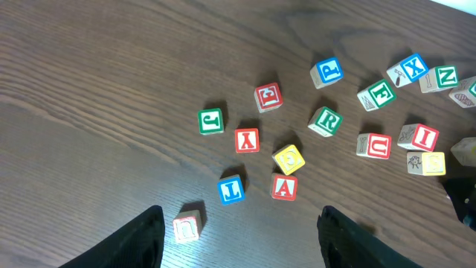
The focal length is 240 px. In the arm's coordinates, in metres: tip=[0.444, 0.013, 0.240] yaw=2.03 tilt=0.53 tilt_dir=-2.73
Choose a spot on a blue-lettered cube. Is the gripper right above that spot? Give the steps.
Blue-lettered cube: at (230, 185)
Going straight down, the gripper lands at: (233, 171)
Gap right in the image ≈ -0.004 m
Gap up in the image ≈ -0.015 m
Image right, in the arm's axes = (cos(yaw), sin(yaw)) = (cos(2.03), sin(2.03)) = (-0.443, 0.896)
Image up, in the arm's axes = (-sin(yaw), cos(yaw)) = (-0.896, -0.443)
Move = gap right × image right + gap up × image up = -0.004 × (-0.443, 0.896) + (-0.015) × (-0.896, -0.443) = (0.015, 0.003) m
New position = tip + move = (0.444, 0.013) + (0.015, 0.003) = (0.459, 0.016) m
Distance to move = √(0.015² + 0.003²) = 0.015 m
Lined up (within 0.02 m)? 0.015 < 0.02, so yes
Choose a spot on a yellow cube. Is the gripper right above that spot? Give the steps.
Yellow cube: at (288, 158)
Going straight down, the gripper lands at: (233, 171)
Gap right in the image ≈ 0.069 m
Gap up in the image ≈ 0.020 m
Image right, in the arm's axes = (cos(yaw), sin(yaw)) = (cos(2.03), sin(2.03)) = (-0.443, 0.896)
Image up, in the arm's axes = (-sin(yaw), cos(yaw)) = (-0.896, -0.443)
Move = gap right × image right + gap up × image up = 0.069 × (-0.443, 0.896) + 0.020 × (-0.896, -0.443) = (-0.048, 0.053) m
New position = tip + move = (0.444, 0.013) + (-0.048, 0.053) = (0.396, 0.066) m
Distance to move = √((-0.048)² + 0.053²) = 0.072 m
Lined up (within 0.02 m)? 0.072 ≥ 0.02, so no
